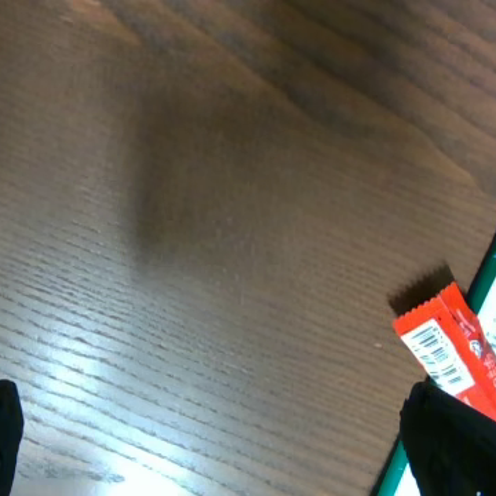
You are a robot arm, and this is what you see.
- TCP approach distance the red stick packet @ (440,329): 9 cm
- the red stick packet @ (440,329) L/R of the fingertips: right
